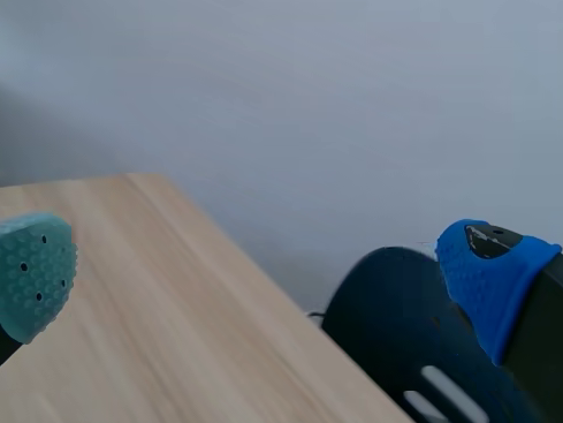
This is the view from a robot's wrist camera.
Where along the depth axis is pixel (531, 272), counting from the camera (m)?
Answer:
0.083
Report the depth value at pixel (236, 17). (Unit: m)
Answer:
0.900
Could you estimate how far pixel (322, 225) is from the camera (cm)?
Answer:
107.0
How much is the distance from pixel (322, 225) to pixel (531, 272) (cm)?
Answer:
98.8
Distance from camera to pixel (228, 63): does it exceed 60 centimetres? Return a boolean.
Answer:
true
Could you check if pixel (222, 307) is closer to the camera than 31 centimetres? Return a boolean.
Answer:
false
